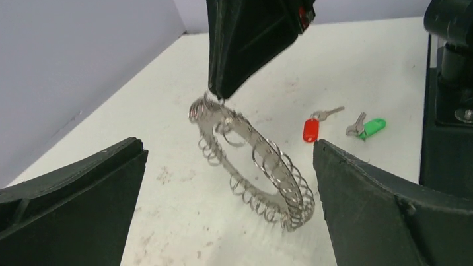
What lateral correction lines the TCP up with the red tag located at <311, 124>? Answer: right by 0.119 m
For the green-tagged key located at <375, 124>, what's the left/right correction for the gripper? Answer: right by 0.201 m
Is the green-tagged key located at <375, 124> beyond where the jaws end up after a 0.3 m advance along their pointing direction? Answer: no
